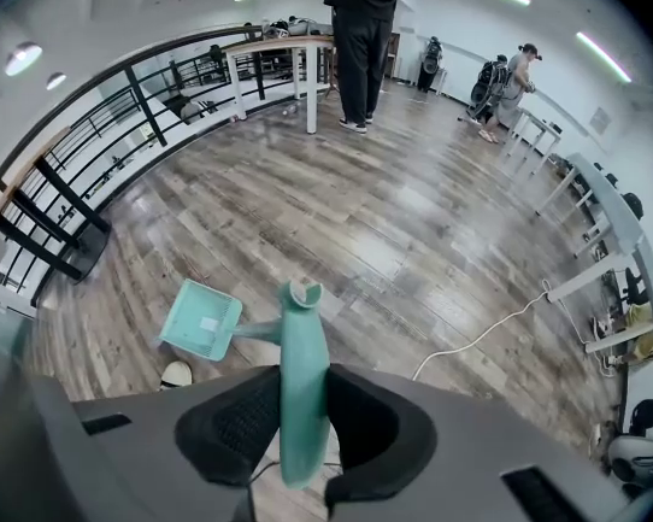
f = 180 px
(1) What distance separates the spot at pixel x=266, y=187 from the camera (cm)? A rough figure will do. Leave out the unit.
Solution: 99
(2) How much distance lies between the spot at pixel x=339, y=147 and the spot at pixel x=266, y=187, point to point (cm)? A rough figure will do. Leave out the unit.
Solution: 68
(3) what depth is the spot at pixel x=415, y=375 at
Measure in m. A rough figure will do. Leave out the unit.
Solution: 0.56
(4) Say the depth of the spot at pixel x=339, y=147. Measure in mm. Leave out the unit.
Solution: 1273
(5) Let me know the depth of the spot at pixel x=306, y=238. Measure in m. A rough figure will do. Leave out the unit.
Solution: 0.82
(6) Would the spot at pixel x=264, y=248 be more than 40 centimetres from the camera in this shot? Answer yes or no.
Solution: yes
